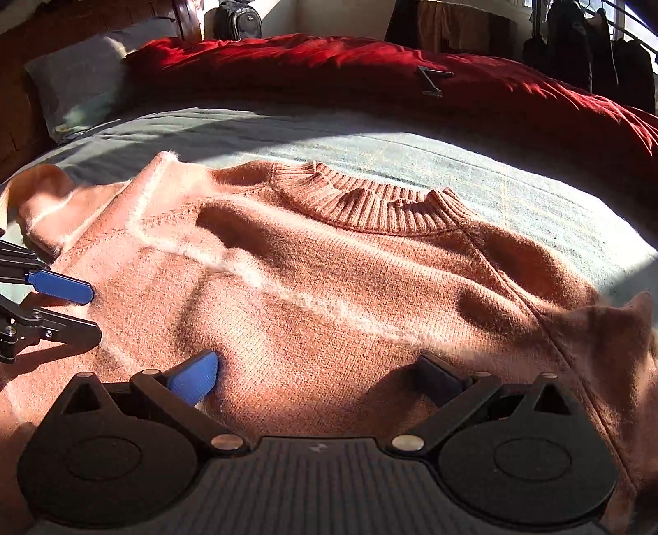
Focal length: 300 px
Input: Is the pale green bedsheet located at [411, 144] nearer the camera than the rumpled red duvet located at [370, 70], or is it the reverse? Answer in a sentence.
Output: The pale green bedsheet sits closer.
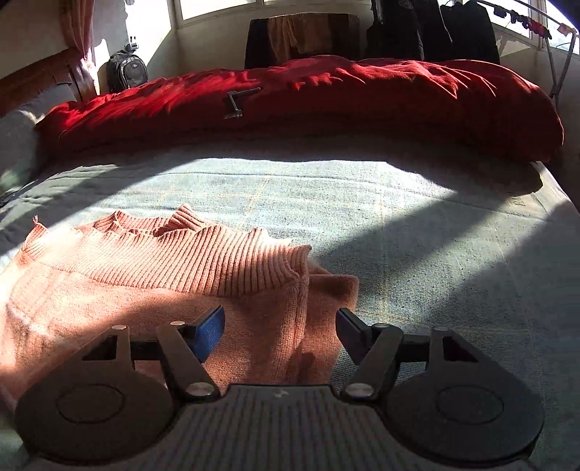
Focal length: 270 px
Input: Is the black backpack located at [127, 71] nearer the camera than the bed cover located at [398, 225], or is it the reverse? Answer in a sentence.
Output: The bed cover sits closer.
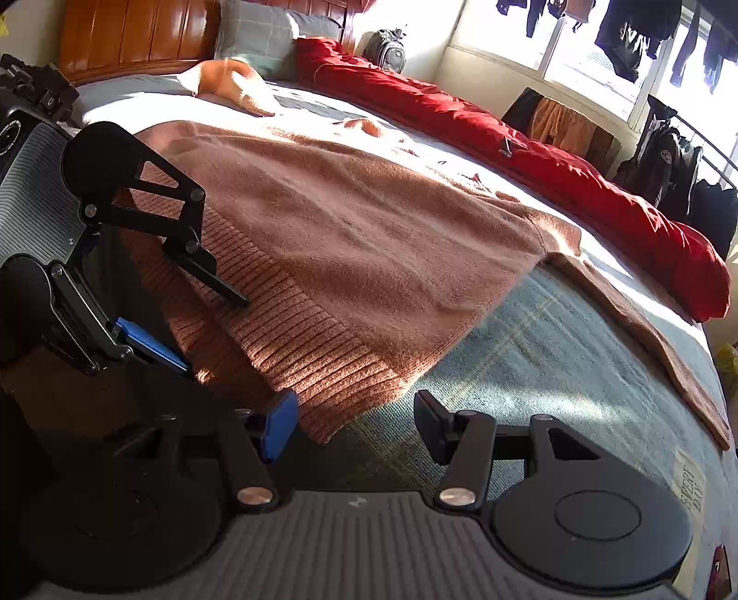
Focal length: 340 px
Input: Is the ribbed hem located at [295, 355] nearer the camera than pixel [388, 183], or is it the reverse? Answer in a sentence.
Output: The ribbed hem located at [295, 355] sits closer.
